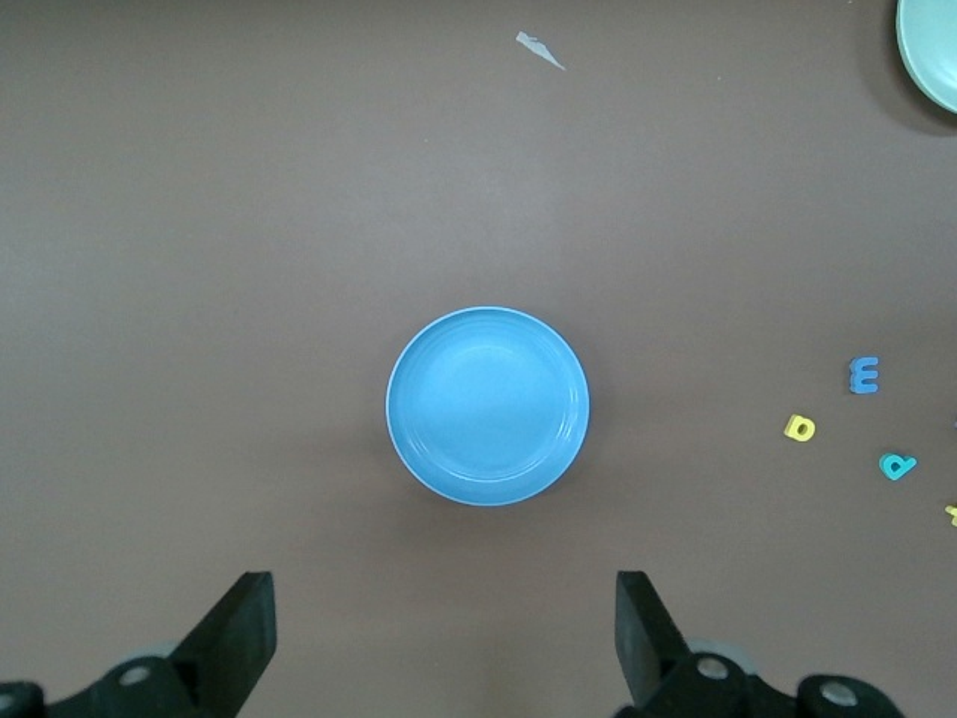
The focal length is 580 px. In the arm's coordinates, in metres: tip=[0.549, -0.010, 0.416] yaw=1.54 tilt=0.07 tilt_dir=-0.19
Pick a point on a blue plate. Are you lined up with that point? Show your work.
Blue plate: at (488, 406)
Spot straight below the gripper: (477, 363)
Offset right in the picture ≈ 0.010 m
Offset up in the picture ≈ -0.043 m
Picture right, in the arm's axes = (cos(yaw), sin(yaw)) = (cos(1.54), sin(1.54)) = (0.031, 1.000)
Picture up, in the arm's axes = (-sin(yaw), cos(yaw)) = (-1.000, 0.031)
Move = offset right × picture right + offset up × picture up = 0.010 × (0.031, 1.000) + (-0.043) × (-1.000, 0.031) = (0.043, 0.009) m
Target = tip + move = (0.549, -0.010) + (0.043, 0.009) = (0.592, -0.001) m
Distance to move = √(0.043² + 0.009²) = 0.044 m
Lined up (within 0.02 m)? 0.044 ≥ 0.02, so no
